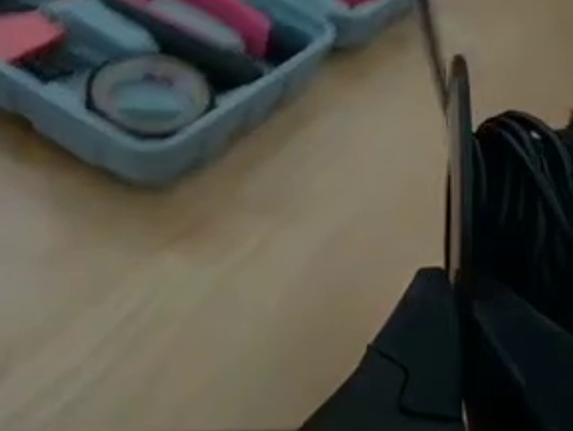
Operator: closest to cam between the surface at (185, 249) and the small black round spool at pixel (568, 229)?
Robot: the small black round spool at pixel (568, 229)
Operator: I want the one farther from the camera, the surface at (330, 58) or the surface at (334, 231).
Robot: the surface at (330, 58)
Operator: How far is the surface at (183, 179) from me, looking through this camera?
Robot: 9 inches
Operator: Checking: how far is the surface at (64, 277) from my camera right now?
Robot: 8 inches
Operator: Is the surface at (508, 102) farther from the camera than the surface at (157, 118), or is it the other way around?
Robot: the surface at (508, 102)
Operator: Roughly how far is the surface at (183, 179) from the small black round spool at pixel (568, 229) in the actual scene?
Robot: 6 inches
